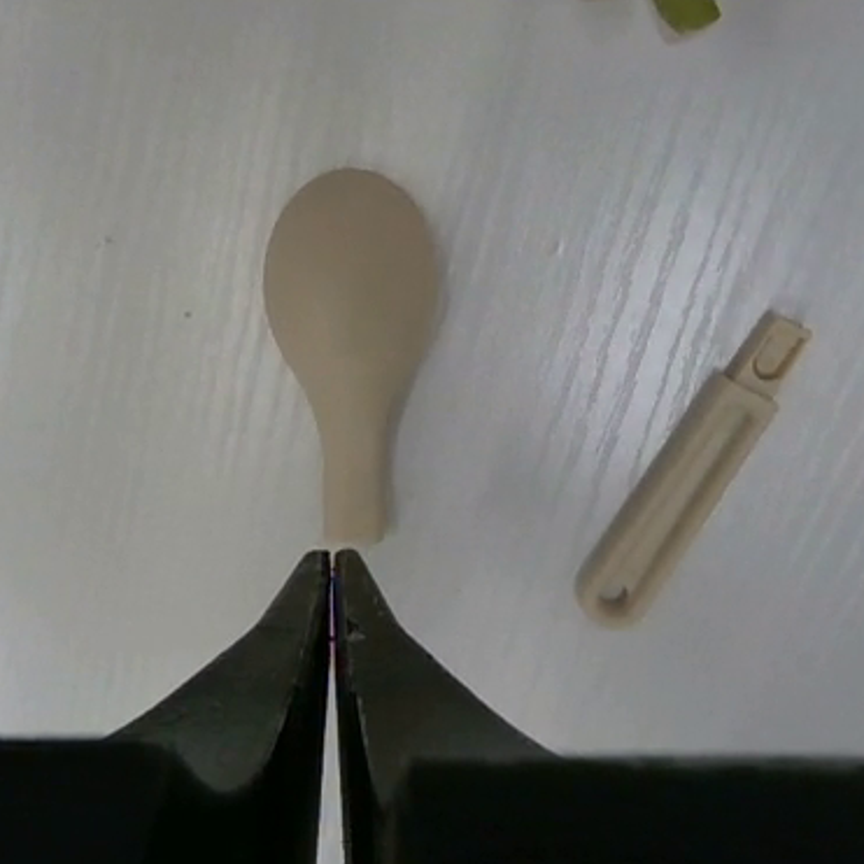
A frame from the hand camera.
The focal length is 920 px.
What does the stick at pixel (x=690, y=483) measure across?
[a] 0.6 in [b] 1.1 in
Answer: a
I'm curious how long the stick at pixel (x=690, y=483) is.
[a] 4.6 in [b] 7.2 in [c] 2.9 in
Answer: c
From where this photo was taken, how far away is the spoon at pixel (x=350, y=336)?
[a] 7.2 in [b] 3.7 in
Answer: a
